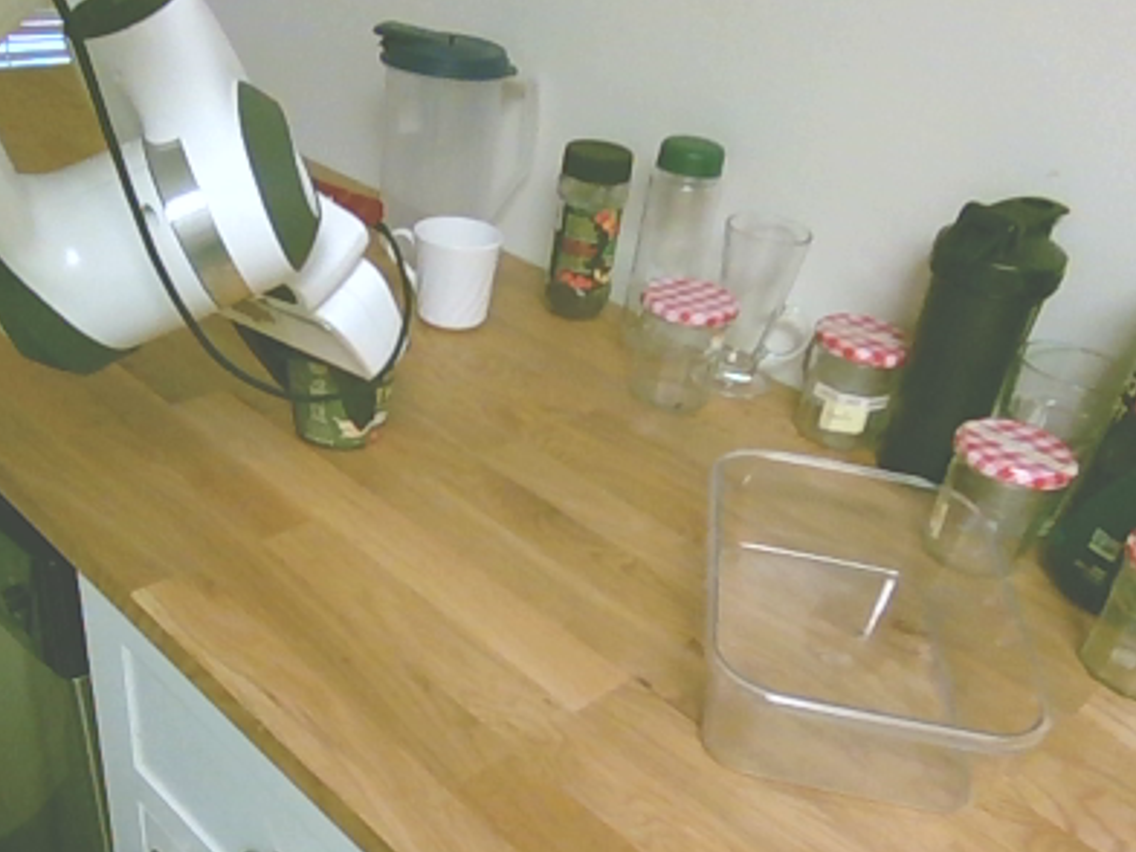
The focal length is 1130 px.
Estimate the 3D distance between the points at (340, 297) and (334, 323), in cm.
1.6
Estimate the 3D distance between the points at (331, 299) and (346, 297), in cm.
0.9
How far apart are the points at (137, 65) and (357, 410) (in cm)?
31.5
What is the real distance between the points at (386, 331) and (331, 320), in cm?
4.5
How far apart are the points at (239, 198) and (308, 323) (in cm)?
18.3
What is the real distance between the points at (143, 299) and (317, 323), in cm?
17.3
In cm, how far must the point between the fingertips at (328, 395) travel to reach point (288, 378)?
3.5
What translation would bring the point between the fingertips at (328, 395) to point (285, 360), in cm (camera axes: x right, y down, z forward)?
-3.2, -2.5, -0.9
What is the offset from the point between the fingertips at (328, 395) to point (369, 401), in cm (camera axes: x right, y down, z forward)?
3.4, 1.0, -3.0
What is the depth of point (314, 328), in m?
0.741
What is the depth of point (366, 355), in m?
0.723
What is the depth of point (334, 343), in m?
0.740
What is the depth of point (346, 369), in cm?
78.8
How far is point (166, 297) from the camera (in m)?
0.579
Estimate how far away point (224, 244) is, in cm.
56.6
